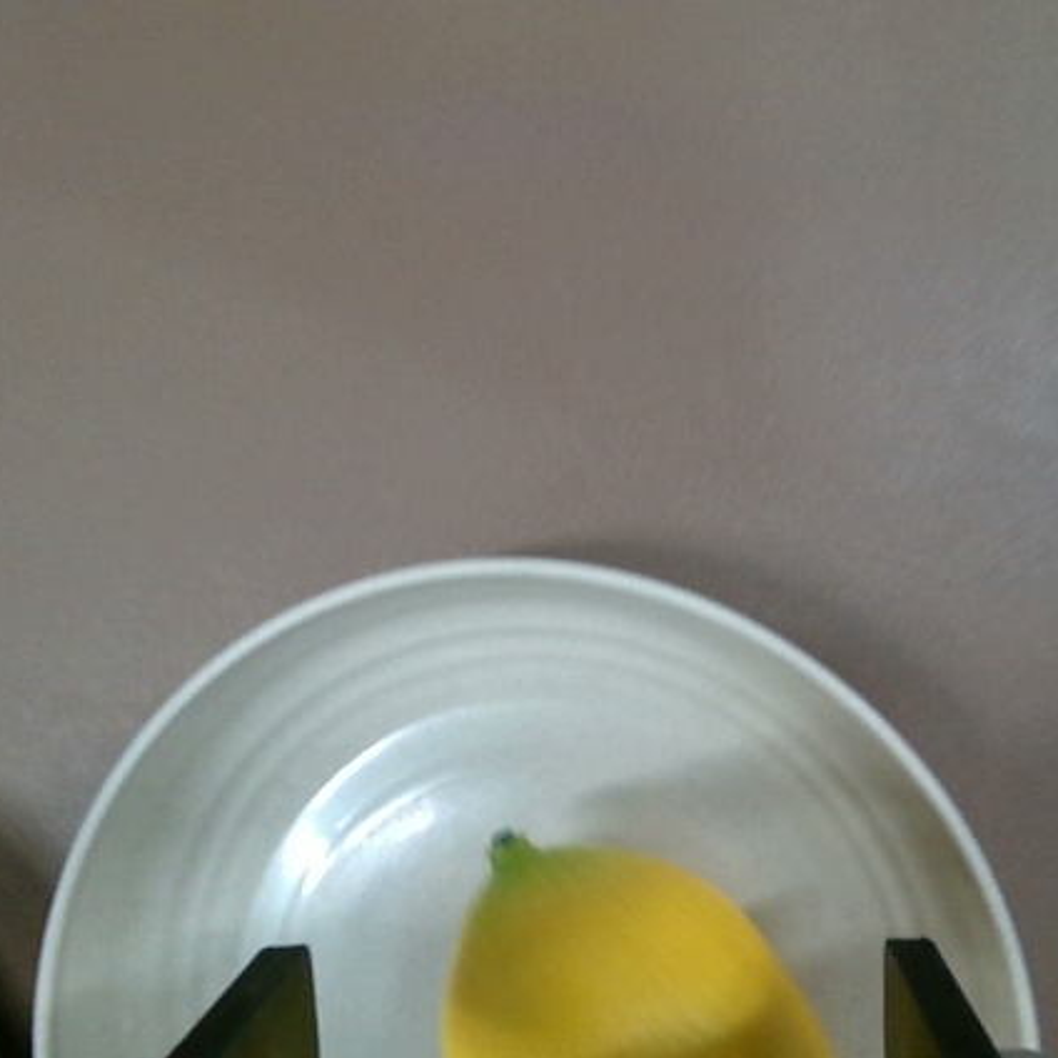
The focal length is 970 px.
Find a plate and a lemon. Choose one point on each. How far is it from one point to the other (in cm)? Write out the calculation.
Plate: at (610, 672), depth: about 19.1 cm
Lemon: at (635, 1036), depth: about 15.7 cm
Difference in the image plane: about 5.7 cm
Depth difference = 19.1 - 15.7 = 3.4 cm
Straight-line distance = sqrt(difference in the image plane^2 + depth difference^2) = sqrt(5.7^2 + 3.4^2) = 6.6 cm
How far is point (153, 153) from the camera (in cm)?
21.6
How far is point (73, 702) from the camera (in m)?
0.221
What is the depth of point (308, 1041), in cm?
14.6
